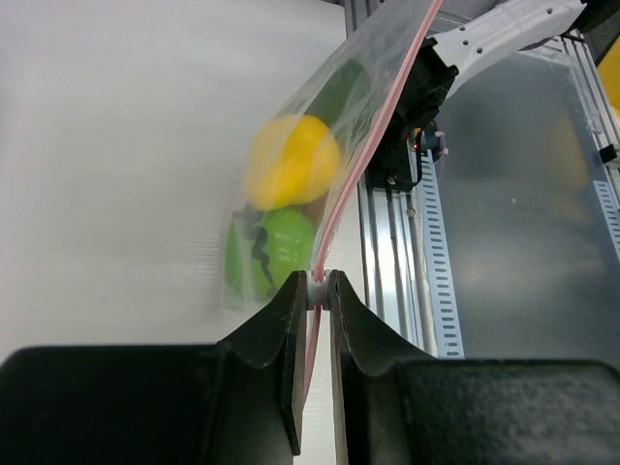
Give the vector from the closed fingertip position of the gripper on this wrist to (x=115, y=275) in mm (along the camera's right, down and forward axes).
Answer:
(-212, 26, 248)

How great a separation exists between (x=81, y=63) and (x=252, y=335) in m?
0.532

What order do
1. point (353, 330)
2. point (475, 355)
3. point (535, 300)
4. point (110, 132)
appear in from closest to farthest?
point (353, 330) → point (110, 132) → point (475, 355) → point (535, 300)

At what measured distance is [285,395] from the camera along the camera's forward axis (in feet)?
0.233

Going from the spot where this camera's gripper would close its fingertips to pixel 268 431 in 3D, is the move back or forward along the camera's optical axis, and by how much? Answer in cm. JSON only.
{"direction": "back", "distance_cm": 8.7}

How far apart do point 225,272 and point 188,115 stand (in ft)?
0.714

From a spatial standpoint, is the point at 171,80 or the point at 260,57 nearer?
the point at 171,80

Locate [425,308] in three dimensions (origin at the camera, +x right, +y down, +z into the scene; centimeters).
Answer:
(14.5, 9.8, 49.3)

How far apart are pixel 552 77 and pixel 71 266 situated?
0.904m

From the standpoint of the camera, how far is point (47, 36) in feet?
1.543

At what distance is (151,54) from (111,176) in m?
0.191

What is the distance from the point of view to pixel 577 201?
653 millimetres

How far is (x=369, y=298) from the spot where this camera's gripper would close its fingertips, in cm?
34.0

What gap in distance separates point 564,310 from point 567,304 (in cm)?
1.2

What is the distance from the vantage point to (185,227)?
0.438m

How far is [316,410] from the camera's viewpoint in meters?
0.411

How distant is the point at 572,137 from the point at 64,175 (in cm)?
83.5

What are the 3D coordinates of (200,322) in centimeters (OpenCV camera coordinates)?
(-12.4, 9.6, 40.7)

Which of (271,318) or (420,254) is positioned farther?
(420,254)

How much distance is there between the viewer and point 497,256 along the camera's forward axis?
0.559 metres

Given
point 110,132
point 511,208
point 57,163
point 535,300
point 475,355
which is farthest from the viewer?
point 511,208

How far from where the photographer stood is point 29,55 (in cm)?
45.4

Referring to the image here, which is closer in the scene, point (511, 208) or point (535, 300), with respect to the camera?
point (535, 300)

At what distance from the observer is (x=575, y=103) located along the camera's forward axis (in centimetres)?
75.9

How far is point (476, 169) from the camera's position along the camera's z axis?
1.999 ft

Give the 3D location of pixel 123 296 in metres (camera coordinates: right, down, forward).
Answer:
(-0.200, 0.067, 0.393)

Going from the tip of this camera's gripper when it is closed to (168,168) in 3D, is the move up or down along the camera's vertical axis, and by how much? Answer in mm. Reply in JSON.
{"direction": "up", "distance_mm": 98}
